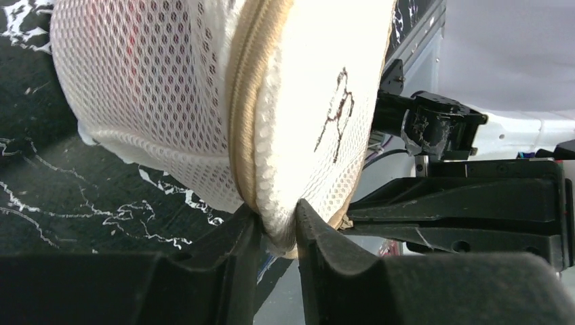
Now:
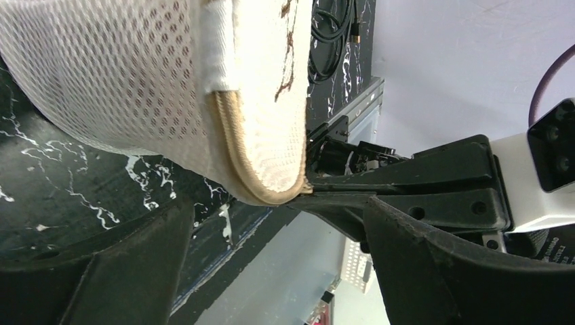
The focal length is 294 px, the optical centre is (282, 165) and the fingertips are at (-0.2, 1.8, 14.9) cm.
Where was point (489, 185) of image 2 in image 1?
[551, 228]
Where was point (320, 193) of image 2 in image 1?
[360, 226]
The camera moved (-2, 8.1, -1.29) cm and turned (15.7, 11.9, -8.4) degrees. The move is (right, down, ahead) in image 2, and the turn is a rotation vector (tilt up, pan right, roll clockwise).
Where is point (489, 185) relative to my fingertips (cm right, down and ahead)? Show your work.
In image 1: (551, 228)
Lens distortion: small
Without the rotation = (551, 228) rotated by (-15.7, -11.9, 8.4) degrees = (461, 337)
Disparity in y = 337 − 185 = 152 px
Pixels from centre = 337 − 165 = 172 px
Depth = (focal length × move down − pixels from centre × move ahead) / disparity = (294 × 8.1 − 172 × (-1.29)) / 152 = (2381.4 − (-221.88)) / 152 = 2603.28 / 152 = 17.1 cm
Right of the camera ≈ 12.2 cm
Down from the camera ≈ 1.2 cm
From the fingertips = (right, down, depth) − fingertips = (12.2, 1.2, 17.1) − (-0.2, 1.8, 14.9) = (12.4, -0.6, 2.2) cm
Would closing now pinch that exact spot? no
